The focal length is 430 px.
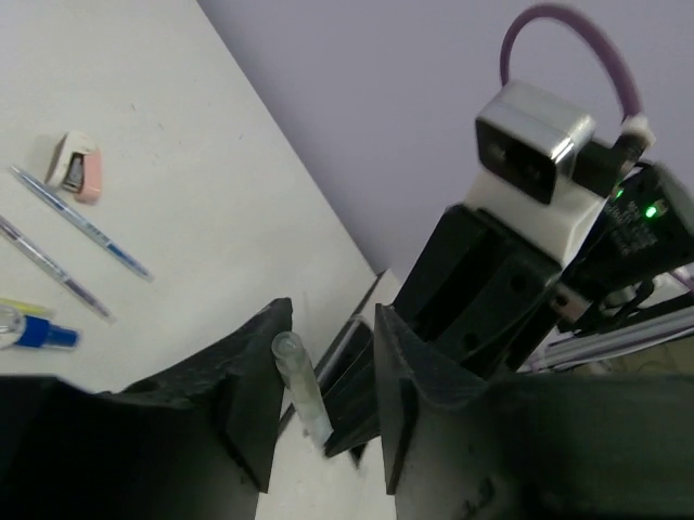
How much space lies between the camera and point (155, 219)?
47.2 centimetres

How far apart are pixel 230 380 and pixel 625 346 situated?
0.79m

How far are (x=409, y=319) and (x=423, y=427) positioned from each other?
0.15 metres

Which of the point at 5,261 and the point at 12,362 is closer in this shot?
the point at 12,362

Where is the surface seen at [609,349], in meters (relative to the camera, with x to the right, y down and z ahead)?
(0.445, 0.145, 0.714)

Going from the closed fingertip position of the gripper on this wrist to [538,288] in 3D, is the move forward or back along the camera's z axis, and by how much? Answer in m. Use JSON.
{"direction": "forward", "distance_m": 0.028}

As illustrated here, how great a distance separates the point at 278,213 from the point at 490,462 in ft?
2.10

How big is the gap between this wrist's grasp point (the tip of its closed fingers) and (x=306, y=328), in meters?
0.46

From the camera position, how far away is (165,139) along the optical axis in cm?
53.7

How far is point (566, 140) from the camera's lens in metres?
0.16

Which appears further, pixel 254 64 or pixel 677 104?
pixel 254 64

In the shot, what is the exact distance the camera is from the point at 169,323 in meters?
0.43

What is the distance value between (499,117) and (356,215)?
666 millimetres

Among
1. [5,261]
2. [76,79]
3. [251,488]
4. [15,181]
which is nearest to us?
[251,488]

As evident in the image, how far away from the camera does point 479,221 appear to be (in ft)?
0.65

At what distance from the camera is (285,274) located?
0.61 meters

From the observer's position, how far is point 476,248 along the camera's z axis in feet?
0.64

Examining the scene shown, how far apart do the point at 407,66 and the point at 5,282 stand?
0.62 meters

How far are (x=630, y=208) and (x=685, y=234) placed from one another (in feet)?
0.09

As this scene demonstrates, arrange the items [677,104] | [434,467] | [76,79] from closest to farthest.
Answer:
[434,467] → [76,79] → [677,104]

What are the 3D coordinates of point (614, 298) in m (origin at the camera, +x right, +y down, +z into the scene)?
(0.181, 0.024, 0.286)

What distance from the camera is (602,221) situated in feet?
0.75

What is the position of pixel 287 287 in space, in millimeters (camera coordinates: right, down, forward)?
(-83, 34, 601)

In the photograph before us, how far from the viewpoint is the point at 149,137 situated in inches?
20.35

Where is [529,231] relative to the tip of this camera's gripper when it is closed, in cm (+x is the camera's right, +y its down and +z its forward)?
(9.0, -3.2, 4.6)

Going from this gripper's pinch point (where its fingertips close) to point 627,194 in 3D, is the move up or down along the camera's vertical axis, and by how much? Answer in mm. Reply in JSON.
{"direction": "up", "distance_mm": 53}

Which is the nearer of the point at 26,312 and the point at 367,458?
the point at 26,312
